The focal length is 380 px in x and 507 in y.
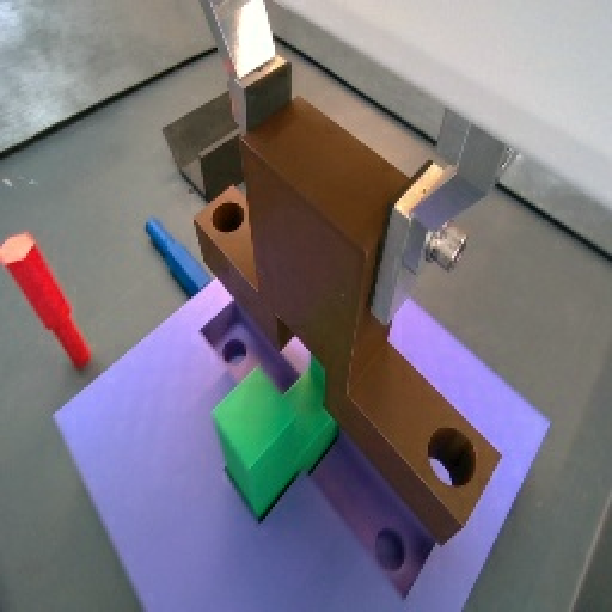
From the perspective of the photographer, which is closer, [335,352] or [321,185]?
[321,185]

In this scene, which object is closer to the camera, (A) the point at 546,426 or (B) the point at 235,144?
(A) the point at 546,426

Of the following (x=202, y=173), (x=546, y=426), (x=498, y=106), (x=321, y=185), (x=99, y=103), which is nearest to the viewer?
(x=498, y=106)

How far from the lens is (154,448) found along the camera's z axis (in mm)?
231

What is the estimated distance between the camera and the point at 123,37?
0.53 m

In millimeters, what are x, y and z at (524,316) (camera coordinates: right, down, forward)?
(214, 6, 351)

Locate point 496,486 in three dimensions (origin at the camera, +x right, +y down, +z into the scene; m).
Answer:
(0.118, 0.080, 0.223)

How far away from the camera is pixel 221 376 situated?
0.26 metres

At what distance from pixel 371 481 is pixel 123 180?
1.249ft

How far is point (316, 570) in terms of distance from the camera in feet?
0.66

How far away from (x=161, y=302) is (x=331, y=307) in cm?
25.2

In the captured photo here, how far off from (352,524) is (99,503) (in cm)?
15.1

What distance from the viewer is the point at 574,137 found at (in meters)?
0.06

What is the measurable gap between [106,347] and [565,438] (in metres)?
0.39

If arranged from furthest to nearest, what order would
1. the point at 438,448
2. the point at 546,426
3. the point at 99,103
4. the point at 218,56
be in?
the point at 218,56
the point at 99,103
the point at 546,426
the point at 438,448

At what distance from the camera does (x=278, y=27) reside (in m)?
0.62

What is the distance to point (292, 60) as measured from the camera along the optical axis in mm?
593

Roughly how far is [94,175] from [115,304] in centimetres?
16.7

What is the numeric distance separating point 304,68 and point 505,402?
0.48 metres

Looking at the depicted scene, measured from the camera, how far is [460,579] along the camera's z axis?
19.9cm

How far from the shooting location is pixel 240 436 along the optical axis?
0.18 meters

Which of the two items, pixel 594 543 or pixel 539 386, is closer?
pixel 594 543

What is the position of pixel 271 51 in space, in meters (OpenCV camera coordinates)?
(-0.011, -0.075, 0.144)
